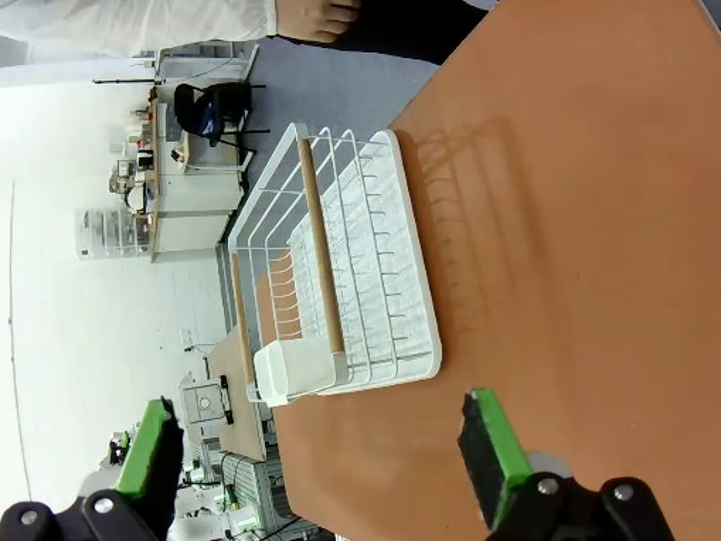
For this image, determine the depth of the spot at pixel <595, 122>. 0.37 metres.
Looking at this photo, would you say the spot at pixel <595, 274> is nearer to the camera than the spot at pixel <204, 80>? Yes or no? Yes.
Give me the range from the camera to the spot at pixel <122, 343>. 4.69 metres.
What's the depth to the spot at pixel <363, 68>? 2.45 metres.
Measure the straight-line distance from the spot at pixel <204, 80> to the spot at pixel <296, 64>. 1.39 metres.
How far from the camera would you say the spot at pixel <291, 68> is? 3.45 metres.
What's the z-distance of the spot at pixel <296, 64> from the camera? 3.33 metres.
